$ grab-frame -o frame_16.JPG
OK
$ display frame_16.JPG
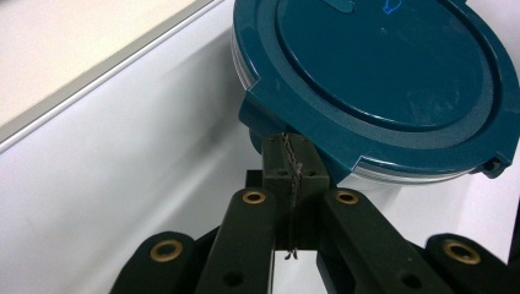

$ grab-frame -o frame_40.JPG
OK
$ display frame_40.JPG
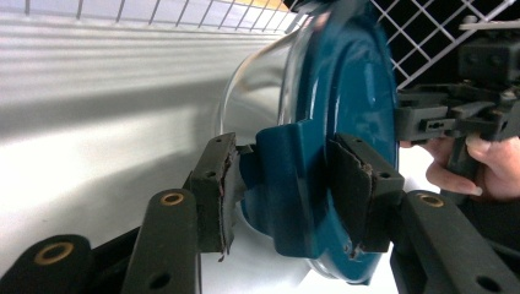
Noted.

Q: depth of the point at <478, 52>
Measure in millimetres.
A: 222 millimetres
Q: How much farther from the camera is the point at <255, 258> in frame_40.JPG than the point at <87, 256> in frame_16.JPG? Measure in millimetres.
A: 35 millimetres
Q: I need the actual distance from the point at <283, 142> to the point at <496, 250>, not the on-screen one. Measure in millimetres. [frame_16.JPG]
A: 167 millimetres
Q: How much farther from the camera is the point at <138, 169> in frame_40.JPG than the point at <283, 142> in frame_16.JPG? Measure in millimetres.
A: 43 millimetres
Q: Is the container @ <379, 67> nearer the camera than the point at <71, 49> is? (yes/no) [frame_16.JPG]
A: Yes
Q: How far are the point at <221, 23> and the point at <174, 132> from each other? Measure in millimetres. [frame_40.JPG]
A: 155 millimetres
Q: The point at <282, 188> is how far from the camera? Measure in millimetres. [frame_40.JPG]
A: 96 millimetres
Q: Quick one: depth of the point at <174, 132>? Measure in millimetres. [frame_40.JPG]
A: 165 millimetres
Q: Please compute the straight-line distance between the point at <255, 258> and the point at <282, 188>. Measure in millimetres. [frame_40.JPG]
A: 87 millimetres
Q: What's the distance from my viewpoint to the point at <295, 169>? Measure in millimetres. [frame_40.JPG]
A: 92 millimetres
